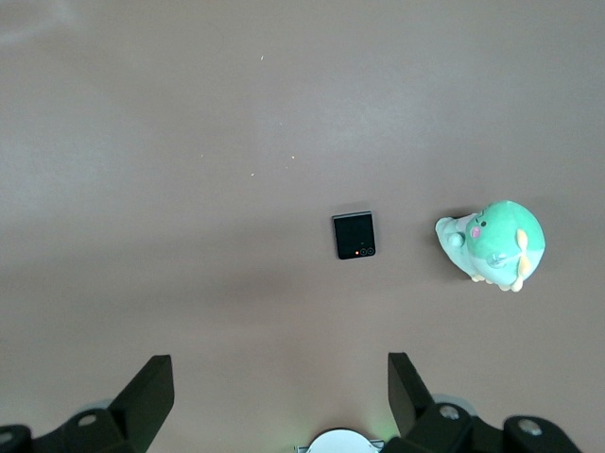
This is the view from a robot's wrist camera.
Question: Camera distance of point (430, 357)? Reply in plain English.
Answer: Its depth is about 726 mm.

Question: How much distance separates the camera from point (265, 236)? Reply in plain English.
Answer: 693 mm from the camera.

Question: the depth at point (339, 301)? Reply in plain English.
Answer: Roughly 711 mm from the viewpoint.

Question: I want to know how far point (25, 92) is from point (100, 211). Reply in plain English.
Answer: I'd say 250 mm.

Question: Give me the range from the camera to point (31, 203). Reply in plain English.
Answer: Maybe 694 mm.

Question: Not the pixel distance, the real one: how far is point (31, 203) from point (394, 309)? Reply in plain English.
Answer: Best guess: 728 mm.

